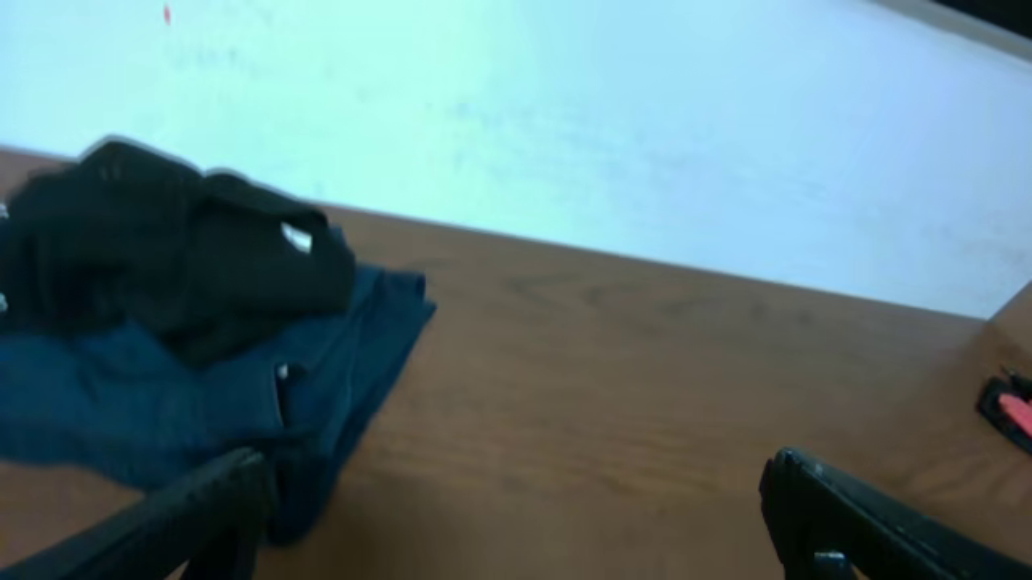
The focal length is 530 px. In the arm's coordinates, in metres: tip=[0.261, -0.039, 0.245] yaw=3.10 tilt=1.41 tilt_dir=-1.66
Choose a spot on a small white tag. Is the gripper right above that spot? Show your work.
Small white tag: at (299, 239)
Where the gripper would land: below the picture
Error right in the picture ≈ -0.125 m
Error up in the picture ≈ 0.282 m
Picture right, in the arm's axes = (cos(yaw), sin(yaw)) = (cos(3.10), sin(3.10)) = (-0.999, 0.042)
Picture up, in the arm's axes = (-sin(yaw), cos(yaw)) = (-0.042, -0.999)
Move = error right × picture right + error up × picture up = -0.125 × (-0.999, 0.042) + 0.282 × (-0.042, -0.999) = (0.113, -0.287) m
New position = tip + move = (0.261, -0.039) + (0.113, -0.287) = (0.374, -0.326) m
Length of the move = √(0.113² + (-0.287)²) = 0.308 m
Lined up (within 0.02 m)? 0.308 ≥ 0.02, so no
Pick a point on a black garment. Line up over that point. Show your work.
Black garment: at (163, 247)
Where the gripper would land: below the picture
Error right in the picture ≈ -0.182 m
Error up in the picture ≈ 0.211 m
Picture right, in the arm's axes = (cos(yaw), sin(yaw)) = (cos(3.10), sin(3.10)) = (-0.999, 0.042)
Picture up, in the arm's axes = (-sin(yaw), cos(yaw)) = (-0.042, -0.999)
Move = error right × picture right + error up × picture up = -0.182 × (-0.999, 0.042) + 0.211 × (-0.042, -0.999) = (0.173, -0.218) m
New position = tip + move = (0.261, -0.039) + (0.173, -0.218) = (0.434, -0.257) m
Length of the move = √(0.173² + (-0.218)²) = 0.278 m
Lined up already (within 0.02 m)? 0.278 ≥ 0.02, so no
